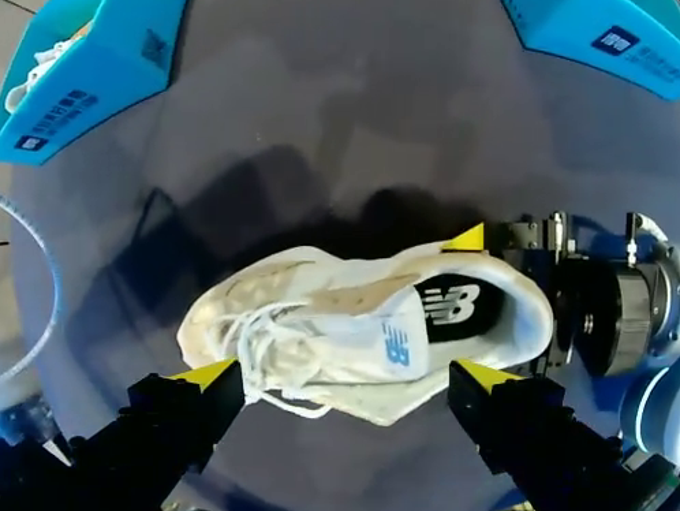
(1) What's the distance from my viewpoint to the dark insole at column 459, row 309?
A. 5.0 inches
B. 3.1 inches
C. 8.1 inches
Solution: C
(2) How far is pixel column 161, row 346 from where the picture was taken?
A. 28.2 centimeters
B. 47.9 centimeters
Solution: A
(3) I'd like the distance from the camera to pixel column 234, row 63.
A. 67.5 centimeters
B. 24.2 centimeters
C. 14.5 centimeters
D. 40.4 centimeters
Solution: B
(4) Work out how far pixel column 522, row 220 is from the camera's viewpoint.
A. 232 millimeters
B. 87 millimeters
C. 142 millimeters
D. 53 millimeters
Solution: A
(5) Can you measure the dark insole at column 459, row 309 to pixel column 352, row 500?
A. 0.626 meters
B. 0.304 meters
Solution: B
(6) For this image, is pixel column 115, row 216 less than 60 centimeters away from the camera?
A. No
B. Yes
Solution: B
